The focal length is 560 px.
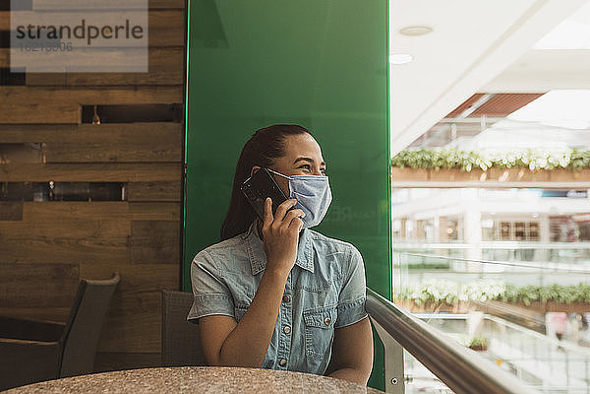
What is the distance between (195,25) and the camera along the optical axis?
224 cm

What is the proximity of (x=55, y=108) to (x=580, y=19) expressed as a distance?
479 cm

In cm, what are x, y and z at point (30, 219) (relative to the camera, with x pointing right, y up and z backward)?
(-120, -10, -254)

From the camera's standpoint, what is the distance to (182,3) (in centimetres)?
256

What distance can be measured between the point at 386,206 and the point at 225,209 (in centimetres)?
63

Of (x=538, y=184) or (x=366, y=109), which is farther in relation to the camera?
(x=538, y=184)

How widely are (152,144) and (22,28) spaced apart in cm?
91

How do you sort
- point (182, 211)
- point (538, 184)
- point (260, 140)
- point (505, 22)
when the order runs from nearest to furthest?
point (260, 140) → point (182, 211) → point (505, 22) → point (538, 184)

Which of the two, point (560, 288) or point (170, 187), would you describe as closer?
point (170, 187)

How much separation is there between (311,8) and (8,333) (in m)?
1.89

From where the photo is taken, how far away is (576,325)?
4.84 m

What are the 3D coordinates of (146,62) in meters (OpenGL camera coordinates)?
(-0.67, 0.61, -2.54)

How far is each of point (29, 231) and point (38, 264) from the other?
15 centimetres

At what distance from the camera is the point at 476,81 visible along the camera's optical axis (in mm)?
5574

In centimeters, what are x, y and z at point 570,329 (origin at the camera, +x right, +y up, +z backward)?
(227, -109, -461)

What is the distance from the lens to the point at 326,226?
2164 mm

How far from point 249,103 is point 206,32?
334 mm

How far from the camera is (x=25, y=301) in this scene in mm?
2502

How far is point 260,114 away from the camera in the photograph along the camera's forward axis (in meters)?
2.22

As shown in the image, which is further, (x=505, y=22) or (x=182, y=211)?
(x=505, y=22)

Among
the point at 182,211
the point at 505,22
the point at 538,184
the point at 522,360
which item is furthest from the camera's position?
the point at 538,184

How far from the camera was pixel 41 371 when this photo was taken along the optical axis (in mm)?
2117

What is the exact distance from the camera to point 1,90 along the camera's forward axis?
260 cm
